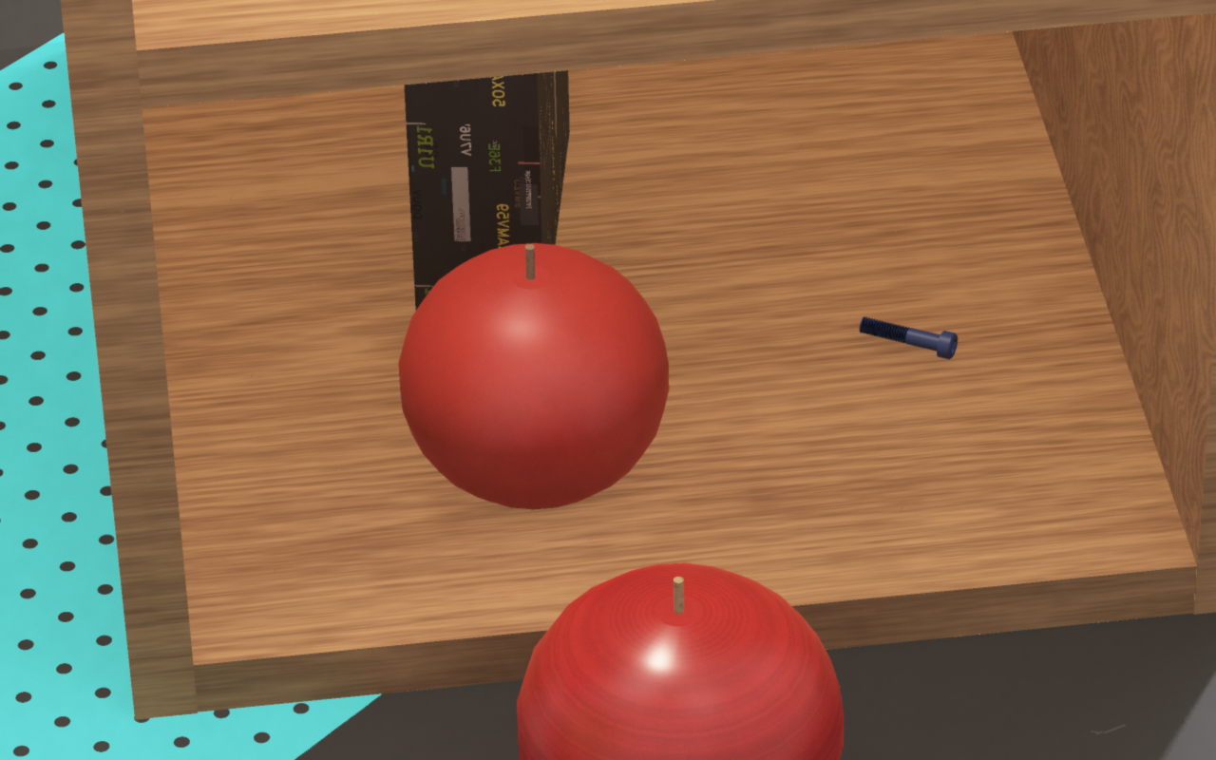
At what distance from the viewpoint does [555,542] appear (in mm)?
1329

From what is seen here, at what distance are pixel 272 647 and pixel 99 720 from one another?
0.165ft

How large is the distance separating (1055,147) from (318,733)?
0.31 meters

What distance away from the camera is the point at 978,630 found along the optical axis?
1321 mm

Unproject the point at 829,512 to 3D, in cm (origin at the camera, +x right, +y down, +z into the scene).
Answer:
(6.1, 3.6, 133.7)

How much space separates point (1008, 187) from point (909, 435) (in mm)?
121

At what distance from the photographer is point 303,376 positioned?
1388mm

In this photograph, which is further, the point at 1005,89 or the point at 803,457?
the point at 1005,89

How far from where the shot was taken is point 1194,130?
1.27 m

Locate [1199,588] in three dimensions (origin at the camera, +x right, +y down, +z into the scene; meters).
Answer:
(0.160, 0.056, 1.322)

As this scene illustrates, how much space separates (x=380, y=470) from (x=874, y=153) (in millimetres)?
205

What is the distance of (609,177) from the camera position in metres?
1.46

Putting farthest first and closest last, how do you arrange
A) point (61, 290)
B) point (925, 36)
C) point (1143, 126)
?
point (61, 290)
point (1143, 126)
point (925, 36)

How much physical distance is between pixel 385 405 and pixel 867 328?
0.14 metres

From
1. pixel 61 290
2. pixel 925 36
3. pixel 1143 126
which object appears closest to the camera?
pixel 925 36

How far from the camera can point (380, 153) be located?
147.1 cm

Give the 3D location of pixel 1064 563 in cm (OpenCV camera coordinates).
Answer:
(12.3, 5.0, 131.9)

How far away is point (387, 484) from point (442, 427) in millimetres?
48

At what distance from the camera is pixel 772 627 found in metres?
1.22

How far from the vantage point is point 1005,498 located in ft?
4.40

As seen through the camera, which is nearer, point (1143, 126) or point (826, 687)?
point (826, 687)

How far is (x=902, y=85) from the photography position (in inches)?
58.84

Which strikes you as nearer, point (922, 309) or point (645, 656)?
point (645, 656)
